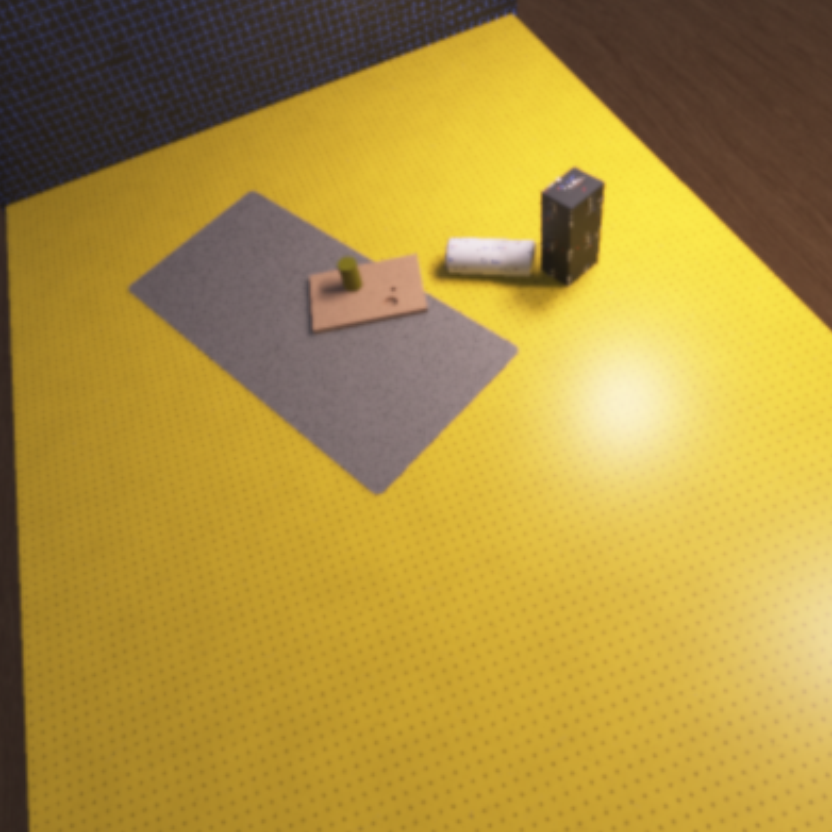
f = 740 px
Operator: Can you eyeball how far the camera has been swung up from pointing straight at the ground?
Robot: 33 degrees
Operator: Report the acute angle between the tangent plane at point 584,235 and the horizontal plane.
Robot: 90 degrees
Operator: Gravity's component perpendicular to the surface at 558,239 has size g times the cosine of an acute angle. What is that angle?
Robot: 90 degrees
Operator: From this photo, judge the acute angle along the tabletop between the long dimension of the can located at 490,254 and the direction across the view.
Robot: 12 degrees
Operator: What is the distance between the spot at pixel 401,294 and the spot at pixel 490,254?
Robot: 14.8cm
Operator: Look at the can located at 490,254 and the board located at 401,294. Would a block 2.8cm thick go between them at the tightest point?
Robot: yes
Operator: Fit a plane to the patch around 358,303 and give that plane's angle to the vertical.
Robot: 89 degrees
